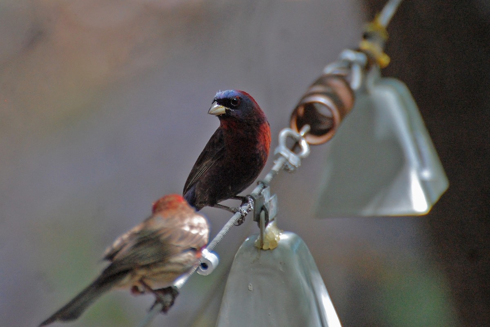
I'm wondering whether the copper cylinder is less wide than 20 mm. No
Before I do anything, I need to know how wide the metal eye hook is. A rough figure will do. 26 mm
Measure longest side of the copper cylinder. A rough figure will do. 62 mm
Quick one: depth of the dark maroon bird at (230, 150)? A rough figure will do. 496 mm
